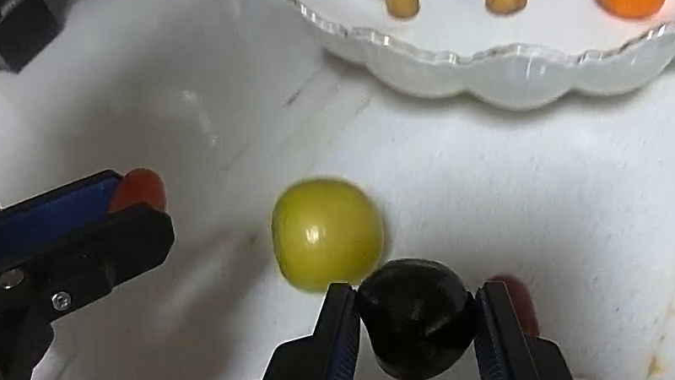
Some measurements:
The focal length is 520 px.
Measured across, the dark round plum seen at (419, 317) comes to 0.025 meters.
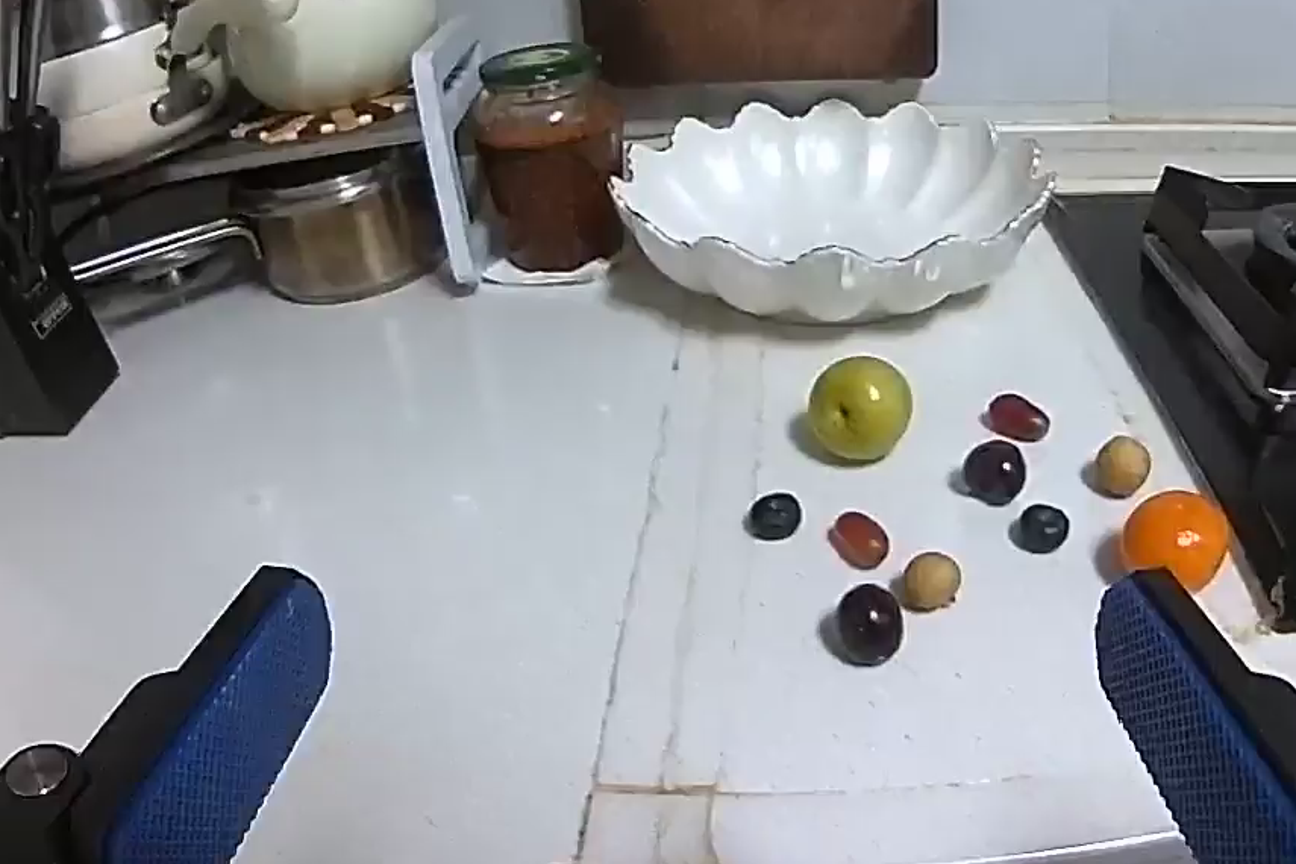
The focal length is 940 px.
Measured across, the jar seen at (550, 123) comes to 0.093 meters.
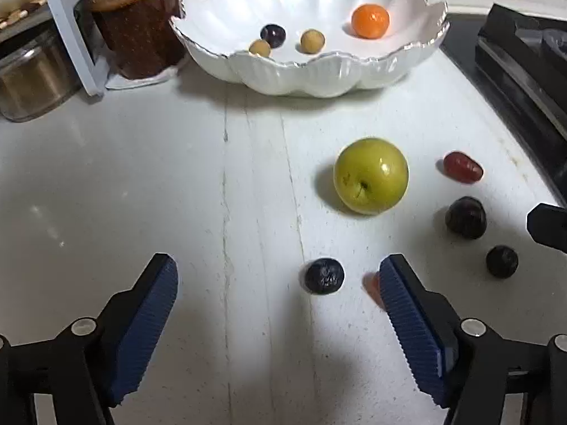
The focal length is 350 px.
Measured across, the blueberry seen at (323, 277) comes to 0.022 meters.
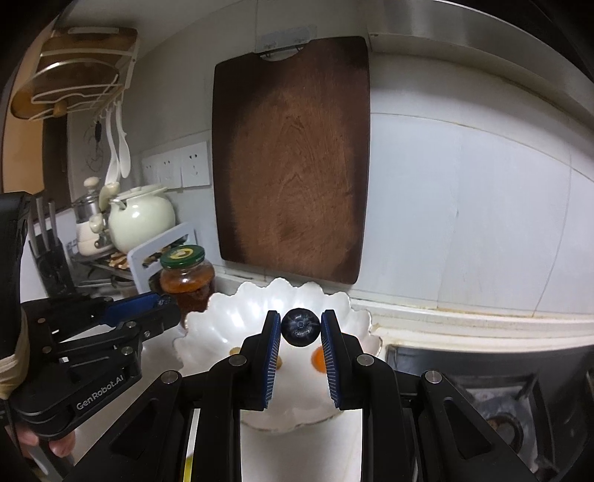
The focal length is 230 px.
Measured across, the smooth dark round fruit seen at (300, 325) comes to 0.022 meters.
